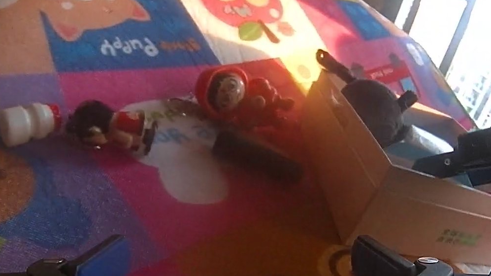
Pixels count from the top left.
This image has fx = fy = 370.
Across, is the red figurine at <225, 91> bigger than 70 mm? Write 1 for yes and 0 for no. 0
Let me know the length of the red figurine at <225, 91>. 94 mm
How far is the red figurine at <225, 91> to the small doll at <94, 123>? 129 mm
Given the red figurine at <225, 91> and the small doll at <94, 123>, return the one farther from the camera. the red figurine
